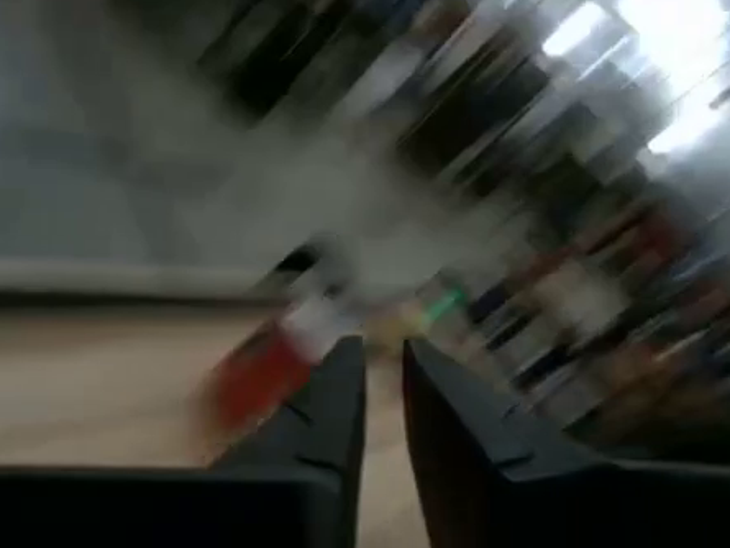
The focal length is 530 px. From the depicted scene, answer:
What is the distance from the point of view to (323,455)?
0.061 m

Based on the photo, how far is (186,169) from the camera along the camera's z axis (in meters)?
2.126

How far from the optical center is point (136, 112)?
84.15 inches

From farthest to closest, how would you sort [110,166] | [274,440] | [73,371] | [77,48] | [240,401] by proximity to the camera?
1. [77,48]
2. [110,166]
3. [240,401]
4. [73,371]
5. [274,440]

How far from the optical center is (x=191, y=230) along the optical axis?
191.2 centimetres

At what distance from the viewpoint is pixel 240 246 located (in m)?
2.062

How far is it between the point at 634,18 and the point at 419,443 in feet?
11.242

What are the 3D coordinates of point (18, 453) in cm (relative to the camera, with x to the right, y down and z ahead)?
(-19.7, 10.2, 29.1)

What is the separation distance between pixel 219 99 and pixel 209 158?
0.586 metres

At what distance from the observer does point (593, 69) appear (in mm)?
2938

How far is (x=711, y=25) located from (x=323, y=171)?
2.166 m

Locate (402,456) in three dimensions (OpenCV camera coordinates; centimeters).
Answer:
(3.6, 18.0, 52.6)

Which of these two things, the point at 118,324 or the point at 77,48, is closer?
the point at 118,324

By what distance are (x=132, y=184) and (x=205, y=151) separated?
0.543 meters

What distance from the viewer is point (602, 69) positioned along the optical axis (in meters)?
2.929

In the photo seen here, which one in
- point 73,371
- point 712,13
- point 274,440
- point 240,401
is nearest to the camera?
point 274,440

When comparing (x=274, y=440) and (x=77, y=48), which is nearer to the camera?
(x=274, y=440)

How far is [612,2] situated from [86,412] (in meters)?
3.338

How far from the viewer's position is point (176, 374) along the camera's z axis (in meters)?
0.399

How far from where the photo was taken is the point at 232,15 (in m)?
3.005

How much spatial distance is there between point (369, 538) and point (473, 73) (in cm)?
298.6

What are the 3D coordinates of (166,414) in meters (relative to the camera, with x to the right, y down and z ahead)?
(-0.142, 0.101, 0.374)
